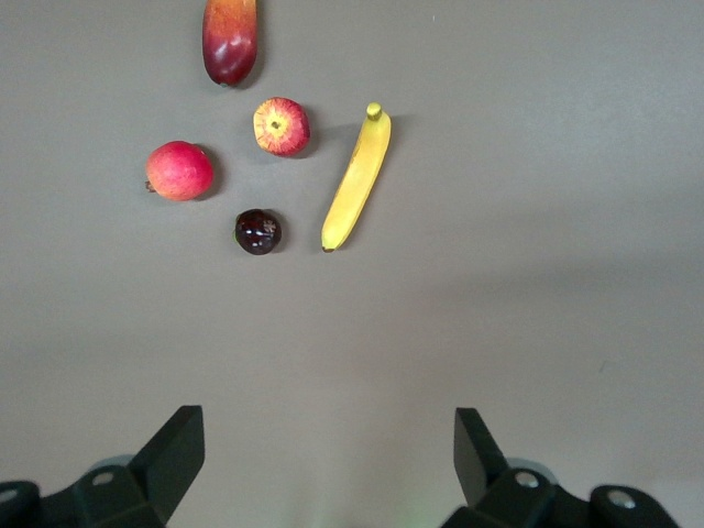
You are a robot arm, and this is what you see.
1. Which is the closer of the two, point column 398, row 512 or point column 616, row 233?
point column 616, row 233
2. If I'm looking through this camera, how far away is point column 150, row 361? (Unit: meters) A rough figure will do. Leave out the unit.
0.64
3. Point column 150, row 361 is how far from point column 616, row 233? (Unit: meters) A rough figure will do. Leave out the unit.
0.69
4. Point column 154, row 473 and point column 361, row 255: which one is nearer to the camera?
point column 154, row 473
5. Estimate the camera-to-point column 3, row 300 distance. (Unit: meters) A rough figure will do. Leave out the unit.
0.64
